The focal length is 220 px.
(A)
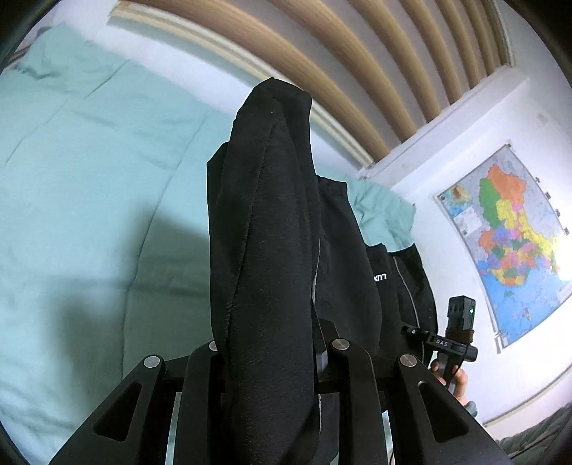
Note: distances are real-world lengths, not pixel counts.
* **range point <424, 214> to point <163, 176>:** 119.4 cm.
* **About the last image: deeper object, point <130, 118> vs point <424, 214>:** Point <424, 214>.
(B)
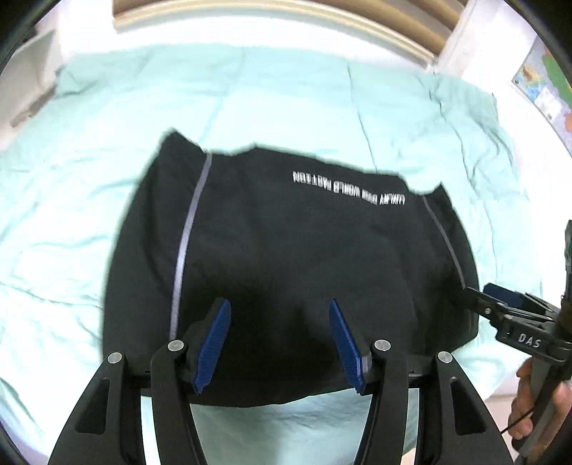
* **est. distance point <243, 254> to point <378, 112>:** 60.3 cm.
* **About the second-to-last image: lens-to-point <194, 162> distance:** 48.9 cm.
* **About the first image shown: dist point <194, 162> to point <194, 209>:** 15.0 cm.
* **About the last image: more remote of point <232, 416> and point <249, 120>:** Point <249, 120>.
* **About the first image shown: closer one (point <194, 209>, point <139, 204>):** Point <139, 204>.
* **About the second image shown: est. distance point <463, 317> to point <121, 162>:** 63.6 cm.
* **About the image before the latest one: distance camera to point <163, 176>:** 40.3 cm.
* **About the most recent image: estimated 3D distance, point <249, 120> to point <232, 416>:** 53.9 cm.
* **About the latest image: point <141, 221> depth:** 21.3 cm.
